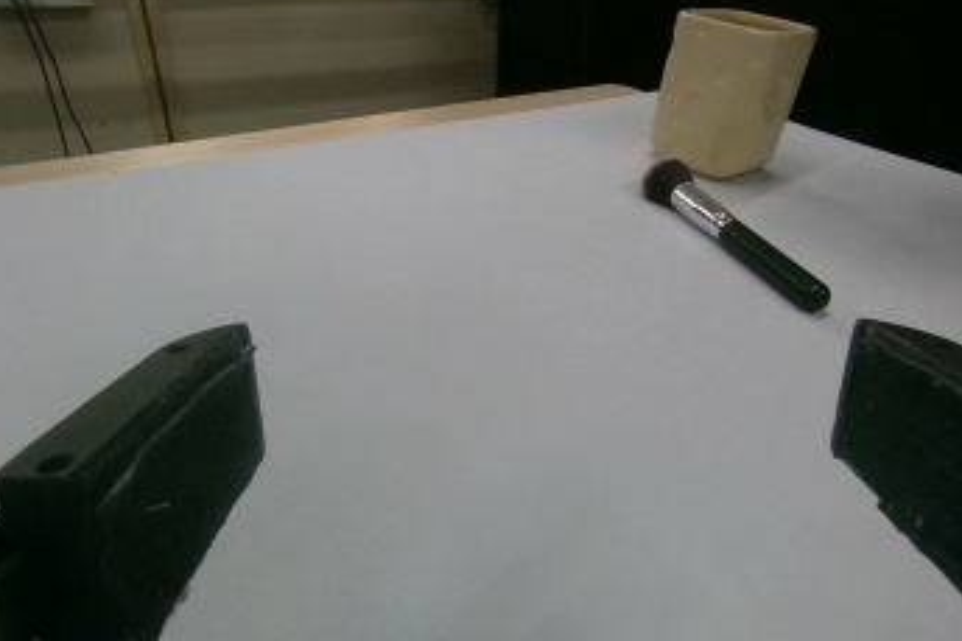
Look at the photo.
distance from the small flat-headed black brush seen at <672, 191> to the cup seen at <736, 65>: 10.4 cm
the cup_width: 9.6 cm
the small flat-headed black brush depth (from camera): 40.7 cm
